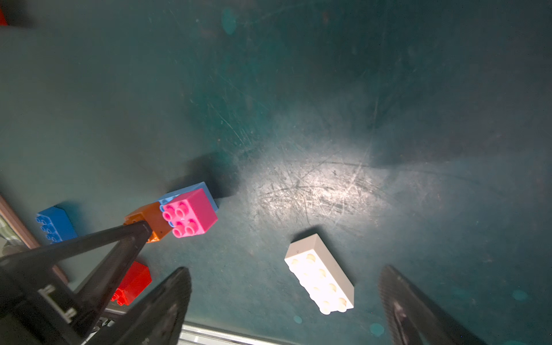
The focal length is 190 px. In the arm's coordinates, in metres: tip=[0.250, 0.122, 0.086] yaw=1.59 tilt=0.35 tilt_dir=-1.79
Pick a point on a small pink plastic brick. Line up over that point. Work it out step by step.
Small pink plastic brick: at (190, 212)
Going straight down, the gripper lands at: (310, 199)
Gap right in the picture ≈ -0.095 m
Gap up in the picture ≈ -0.010 m
Picture right, in the arm's axes = (cos(yaw), sin(yaw)) = (cos(1.59), sin(1.59)) = (-0.019, 1.000)
Picture up, in the arm's axes = (-sin(yaw), cos(yaw)) = (-1.000, -0.019)
Move = gap right × picture right + gap up × picture up = -0.095 × (-0.019, 1.000) + (-0.010) × (-1.000, -0.019) = (0.012, -0.095) m
Target = tip + move = (0.250, 0.122) + (0.012, -0.095) = (0.262, 0.027) m
Distance to move = √(0.012² + (-0.095)²) = 0.096 m
Lined up to begin with (within 0.02 m)? 0.096 ≥ 0.02, so no
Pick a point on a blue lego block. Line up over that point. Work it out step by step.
Blue lego block: at (58, 229)
Going straight down, the gripper lands at: (310, 199)
Gap right in the picture ≈ -0.411 m
Gap up in the picture ≈ -0.122 m
Picture right, in the arm's axes = (cos(yaw), sin(yaw)) = (cos(1.59), sin(1.59)) = (-0.019, 1.000)
Picture up, in the arm's axes = (-sin(yaw), cos(yaw)) = (-1.000, -0.019)
Move = gap right × picture right + gap up × picture up = -0.411 × (-0.019, 1.000) + (-0.122) × (-1.000, -0.019) = (0.130, -0.409) m
Target = tip + move = (0.250, 0.122) + (0.130, -0.409) = (0.380, -0.287) m
Distance to move = √(0.130² + (-0.409)²) = 0.429 m
Lined up to begin with (within 0.02 m)? 0.429 ≥ 0.02, so no
